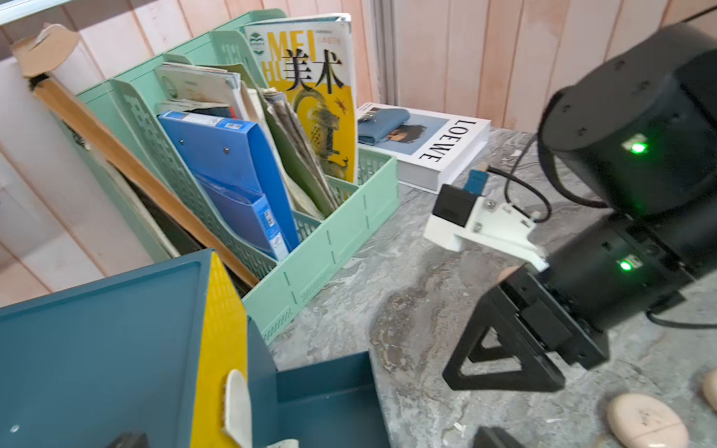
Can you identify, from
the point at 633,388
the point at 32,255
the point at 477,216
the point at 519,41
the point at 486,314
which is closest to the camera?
the point at 486,314

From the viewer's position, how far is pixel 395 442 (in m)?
0.325

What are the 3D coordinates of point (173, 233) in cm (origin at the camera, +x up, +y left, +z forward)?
(-0.9, 18.9, 32.6)

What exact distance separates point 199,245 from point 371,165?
11.75 inches

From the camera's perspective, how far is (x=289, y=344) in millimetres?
409

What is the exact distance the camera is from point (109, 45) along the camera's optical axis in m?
0.413

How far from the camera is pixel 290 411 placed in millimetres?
332

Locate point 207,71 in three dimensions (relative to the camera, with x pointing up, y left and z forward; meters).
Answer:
(0.161, 0.173, 0.380)

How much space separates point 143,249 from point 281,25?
1.233 ft

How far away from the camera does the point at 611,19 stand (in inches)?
23.57

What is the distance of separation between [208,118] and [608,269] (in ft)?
1.219

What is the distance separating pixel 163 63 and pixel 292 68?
0.584 ft

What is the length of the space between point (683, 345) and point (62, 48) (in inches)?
22.62

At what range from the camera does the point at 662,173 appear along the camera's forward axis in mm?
174

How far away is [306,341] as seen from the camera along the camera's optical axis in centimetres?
41.1

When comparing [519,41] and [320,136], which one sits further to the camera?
[519,41]

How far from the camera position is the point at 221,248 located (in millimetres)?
329

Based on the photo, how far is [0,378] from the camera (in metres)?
0.163

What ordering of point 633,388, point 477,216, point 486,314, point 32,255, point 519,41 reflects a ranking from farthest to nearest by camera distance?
point 519,41, point 32,255, point 633,388, point 477,216, point 486,314

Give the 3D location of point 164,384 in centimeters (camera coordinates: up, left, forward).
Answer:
(-7.3, 9.5, 15.1)

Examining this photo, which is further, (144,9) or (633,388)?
(144,9)

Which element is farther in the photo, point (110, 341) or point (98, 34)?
point (98, 34)

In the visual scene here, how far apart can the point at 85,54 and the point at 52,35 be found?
0.181 m
